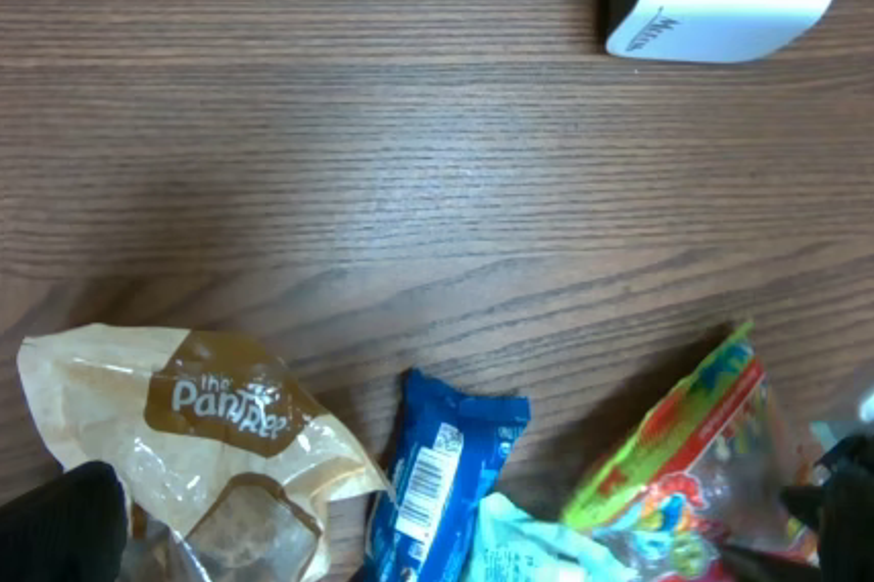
Q1. Distance between end-effector fingertips and the green packet near <540, 574>? (in centimeters)
A1. Distance is 21.6 cm.

